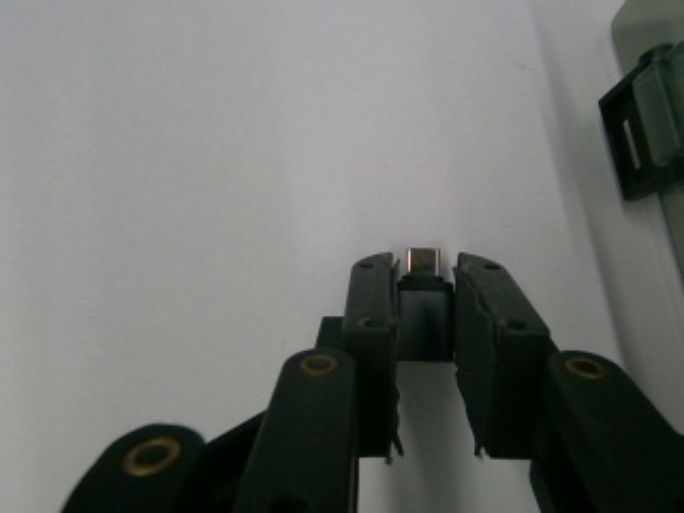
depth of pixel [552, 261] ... 4 inches.
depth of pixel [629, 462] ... 2 inches.
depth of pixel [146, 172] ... 5 inches.
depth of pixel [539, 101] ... 5 inches.
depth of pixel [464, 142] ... 5 inches.
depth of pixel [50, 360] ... 5 inches.
